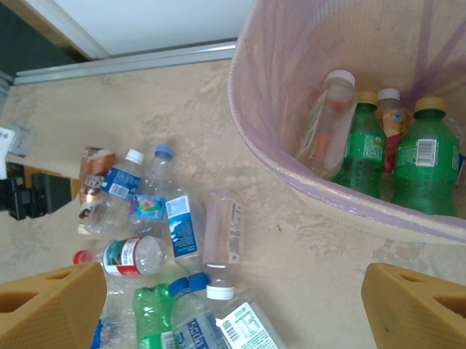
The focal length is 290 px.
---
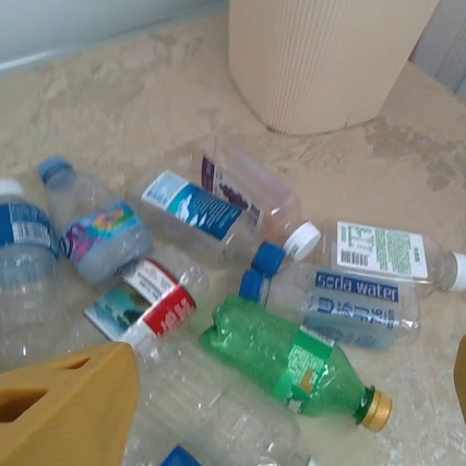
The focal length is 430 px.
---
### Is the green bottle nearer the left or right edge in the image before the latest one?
Right

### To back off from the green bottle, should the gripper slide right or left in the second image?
Left

